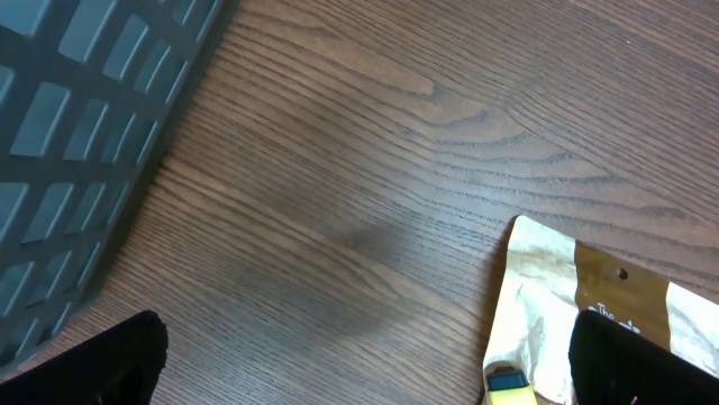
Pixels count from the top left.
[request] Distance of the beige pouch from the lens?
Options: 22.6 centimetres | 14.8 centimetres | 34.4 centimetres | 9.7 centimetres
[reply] 22.6 centimetres
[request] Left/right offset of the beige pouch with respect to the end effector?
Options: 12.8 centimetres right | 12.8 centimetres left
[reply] 12.8 centimetres right
